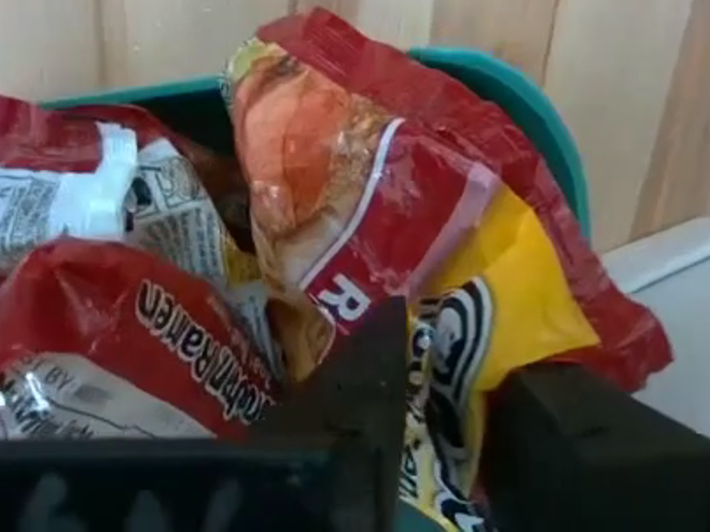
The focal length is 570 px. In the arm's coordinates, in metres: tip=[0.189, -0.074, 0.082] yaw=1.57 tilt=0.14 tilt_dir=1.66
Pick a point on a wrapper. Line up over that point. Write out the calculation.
Wrapper: pixel (434, 346)
Going straight down, the gripper lands at: (375, 189)
Error right in the picture ≈ -0.006 m, ignoring height (the point only appears right of the landing spot because of the viewpoint)
Error up in the picture ≈ 0.010 m, ignoring height (the point only appears below the landing spot because of the viewpoint)
Picture right, in the arm's axes = (cos(yaw), sin(yaw)) = (cos(1.57), sin(1.57)) = (0.001, 1.000)
Picture up, in the arm's axes = (-sin(yaw), cos(yaw)) = (-1.000, 0.001)
Move = error right × picture right + error up × picture up = -0.006 × (0.001, 1.000) + 0.010 × (-1.000, 0.001) = (-0.010, -0.006) m
Target = tip + move = (0.189, -0.074) + (-0.010, -0.006) = (0.179, -0.080) m
Length of the move = √((-0.010)² + (-0.006)²) = 0.012 m
Lined up to begin with (within 0.02 m)? 0.012 < 0.02, so yes
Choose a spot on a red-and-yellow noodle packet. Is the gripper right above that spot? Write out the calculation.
Red-and-yellow noodle packet: pixel (396, 201)
Going straight down, the gripper lands at: (375, 189)
Error right in the picture ≈ -0.009 m, ignoring height (the point only appears right of the landing spot because of the viewpoint)
Error up in the picture ≈ 0.028 m, ignoring height (the point only appears below the landing spot because of the viewpoint)
Picture right, in the arm's axes = (cos(yaw), sin(yaw)) = (cos(1.57), sin(1.57)) = (0.001, 1.000)
Picture up, in the arm's axes = (-sin(yaw), cos(yaw)) = (-1.000, 0.001)
Move = error right × picture right + error up × picture up = -0.009 × (0.001, 1.000) + 0.028 × (-1.000, 0.001) = (-0.028, -0.009) m
Target = tip + move = (0.189, -0.074) + (-0.028, -0.009) = (0.161, -0.083) m
Length of the move = √((-0.028)² + (-0.009)²) = 0.029 m
Lined up (within 0.02 m)? 0.029 ≥ 0.02, so no
